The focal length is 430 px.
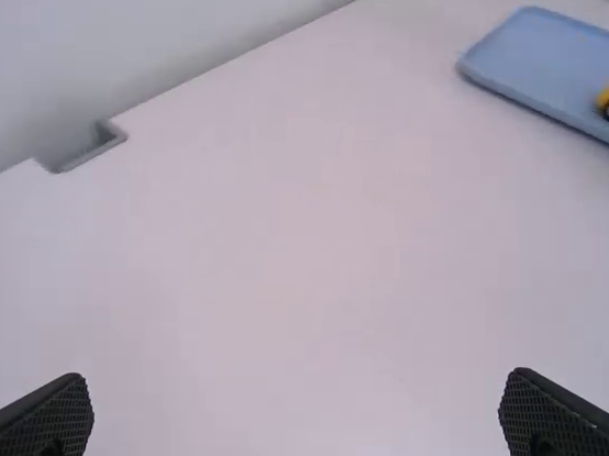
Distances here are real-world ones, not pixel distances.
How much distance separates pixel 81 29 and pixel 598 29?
2.107 feet

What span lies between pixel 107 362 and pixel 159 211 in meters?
0.110

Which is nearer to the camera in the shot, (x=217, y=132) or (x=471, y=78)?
(x=217, y=132)

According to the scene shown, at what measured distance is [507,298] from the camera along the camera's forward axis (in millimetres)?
292

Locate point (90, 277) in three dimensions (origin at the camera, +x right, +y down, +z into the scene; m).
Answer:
(-0.130, 0.030, 0.257)

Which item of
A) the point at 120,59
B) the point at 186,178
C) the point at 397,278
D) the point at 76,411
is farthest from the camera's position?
the point at 120,59

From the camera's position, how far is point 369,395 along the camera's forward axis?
235 millimetres

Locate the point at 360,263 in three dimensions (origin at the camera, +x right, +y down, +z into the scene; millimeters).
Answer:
(38, 24, 293)

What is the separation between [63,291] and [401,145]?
28.8 cm

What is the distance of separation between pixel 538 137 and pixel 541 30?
0.840 ft

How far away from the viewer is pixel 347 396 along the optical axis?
0.765 feet

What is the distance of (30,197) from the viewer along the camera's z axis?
0.289 metres

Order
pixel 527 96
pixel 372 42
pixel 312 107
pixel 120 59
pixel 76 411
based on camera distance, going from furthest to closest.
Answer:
pixel 372 42 > pixel 527 96 > pixel 312 107 > pixel 120 59 > pixel 76 411

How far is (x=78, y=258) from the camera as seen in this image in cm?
26.4

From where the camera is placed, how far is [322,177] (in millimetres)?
343

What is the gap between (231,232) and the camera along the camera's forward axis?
0.294 m

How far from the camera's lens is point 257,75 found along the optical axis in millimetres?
425

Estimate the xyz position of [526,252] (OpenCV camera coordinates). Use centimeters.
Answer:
(16.5, 1.8, 32.2)

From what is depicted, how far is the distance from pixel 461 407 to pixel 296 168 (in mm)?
205

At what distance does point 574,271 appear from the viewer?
1.037 feet

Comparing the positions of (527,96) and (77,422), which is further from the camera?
(527,96)

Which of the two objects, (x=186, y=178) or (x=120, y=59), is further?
(x=120, y=59)

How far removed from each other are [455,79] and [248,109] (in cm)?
23.8
